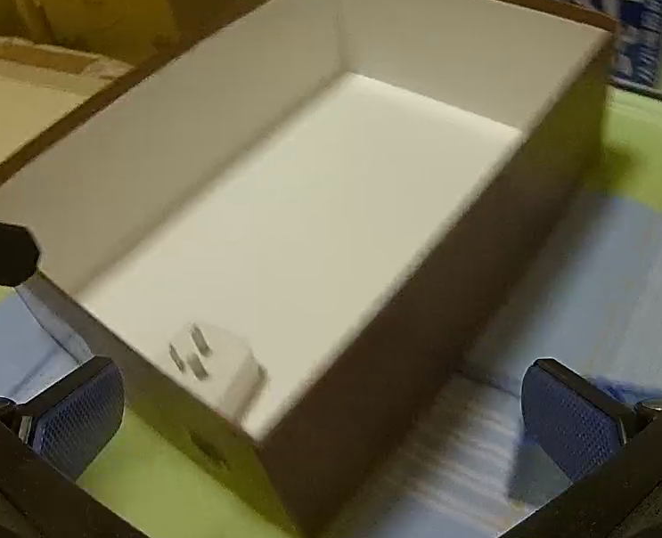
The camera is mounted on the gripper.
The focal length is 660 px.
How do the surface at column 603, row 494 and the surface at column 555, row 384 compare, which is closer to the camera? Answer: The surface at column 603, row 494.
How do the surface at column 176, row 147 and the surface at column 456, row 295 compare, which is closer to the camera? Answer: The surface at column 456, row 295.
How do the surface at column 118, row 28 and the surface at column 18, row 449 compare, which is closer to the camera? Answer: The surface at column 18, row 449.
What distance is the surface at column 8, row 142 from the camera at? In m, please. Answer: Approximately 1.101 meters.
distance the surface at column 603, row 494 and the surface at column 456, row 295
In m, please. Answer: Approximately 0.252 meters.
